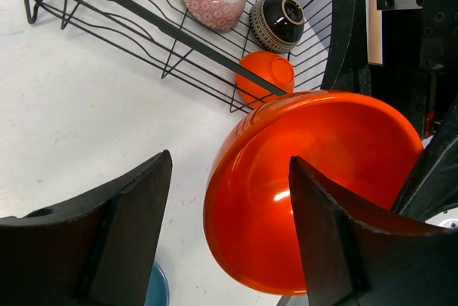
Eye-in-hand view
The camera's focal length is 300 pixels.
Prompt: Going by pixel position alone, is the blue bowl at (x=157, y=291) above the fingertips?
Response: No.

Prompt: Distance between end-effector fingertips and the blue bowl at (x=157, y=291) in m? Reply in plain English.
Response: Looks like 0.281 m.

